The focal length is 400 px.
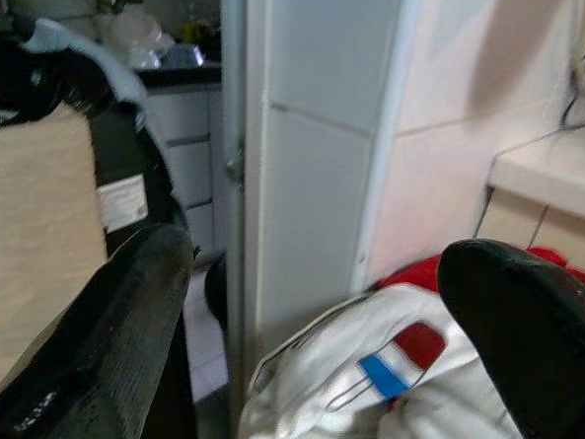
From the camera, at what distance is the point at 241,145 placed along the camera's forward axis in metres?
0.41

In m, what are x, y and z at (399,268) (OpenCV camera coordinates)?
(0.108, 0.050, 0.402)

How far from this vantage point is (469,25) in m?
0.30

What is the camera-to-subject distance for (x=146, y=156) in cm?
39.7

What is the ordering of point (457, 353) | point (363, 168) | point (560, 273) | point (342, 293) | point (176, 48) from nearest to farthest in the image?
point (560, 273) < point (457, 353) < point (363, 168) < point (342, 293) < point (176, 48)

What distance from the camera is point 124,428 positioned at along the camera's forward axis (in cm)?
6.6

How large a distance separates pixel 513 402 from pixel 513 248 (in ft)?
0.10

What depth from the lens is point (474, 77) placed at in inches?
13.51

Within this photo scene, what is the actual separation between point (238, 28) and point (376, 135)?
16.8cm

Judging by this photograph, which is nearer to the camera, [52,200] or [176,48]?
[52,200]

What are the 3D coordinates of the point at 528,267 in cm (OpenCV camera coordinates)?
(4.4, 0.9, 7.4)

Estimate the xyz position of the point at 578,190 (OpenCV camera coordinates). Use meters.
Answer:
(0.292, -0.029, 0.405)

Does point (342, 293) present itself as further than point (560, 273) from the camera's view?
Yes

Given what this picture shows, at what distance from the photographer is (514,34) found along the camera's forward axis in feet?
1.18

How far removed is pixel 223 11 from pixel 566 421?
38.4 cm

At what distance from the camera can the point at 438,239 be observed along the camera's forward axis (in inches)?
17.40

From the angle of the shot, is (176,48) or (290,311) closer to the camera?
(290,311)

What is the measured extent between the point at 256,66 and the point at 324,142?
0.10 meters

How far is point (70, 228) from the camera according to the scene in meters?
0.35

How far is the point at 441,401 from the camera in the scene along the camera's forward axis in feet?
0.67

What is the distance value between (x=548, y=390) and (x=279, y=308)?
40.1 centimetres

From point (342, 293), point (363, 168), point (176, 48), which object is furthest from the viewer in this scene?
point (176, 48)

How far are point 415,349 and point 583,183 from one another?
303 millimetres
